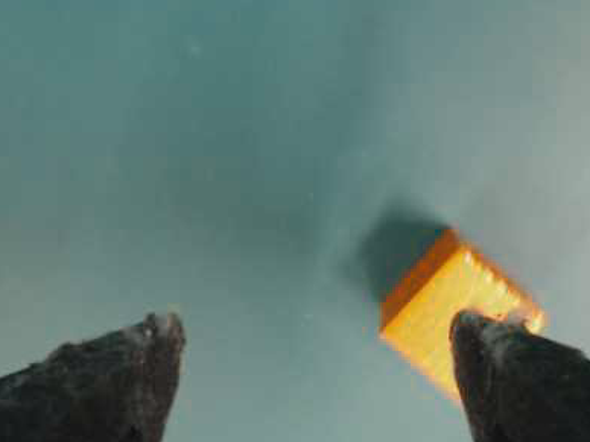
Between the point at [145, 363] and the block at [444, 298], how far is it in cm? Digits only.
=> 9.3
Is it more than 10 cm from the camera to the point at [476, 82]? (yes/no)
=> Yes.
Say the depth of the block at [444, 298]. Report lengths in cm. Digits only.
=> 21.1
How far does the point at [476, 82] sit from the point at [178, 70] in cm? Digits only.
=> 6.7
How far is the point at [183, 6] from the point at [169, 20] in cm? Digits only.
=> 0.4
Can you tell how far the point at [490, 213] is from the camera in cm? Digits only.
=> 23.0
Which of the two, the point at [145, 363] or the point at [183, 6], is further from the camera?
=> point at [183, 6]
